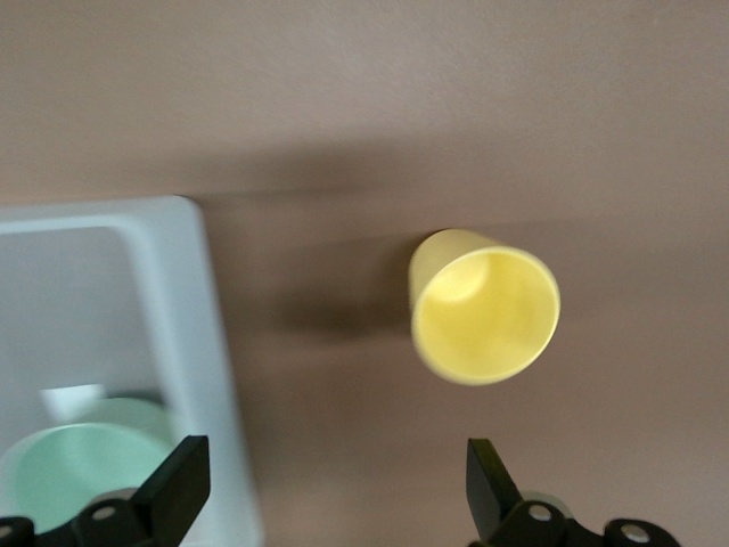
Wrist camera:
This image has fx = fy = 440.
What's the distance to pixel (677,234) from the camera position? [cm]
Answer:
30.8 centimeters
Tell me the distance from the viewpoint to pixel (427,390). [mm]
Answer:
343 millimeters
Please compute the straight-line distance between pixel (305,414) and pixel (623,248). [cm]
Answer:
26.4 centimeters
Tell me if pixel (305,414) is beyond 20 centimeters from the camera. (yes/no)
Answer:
Yes
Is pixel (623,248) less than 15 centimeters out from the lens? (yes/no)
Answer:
No
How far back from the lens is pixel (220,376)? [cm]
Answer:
31.6 centimeters
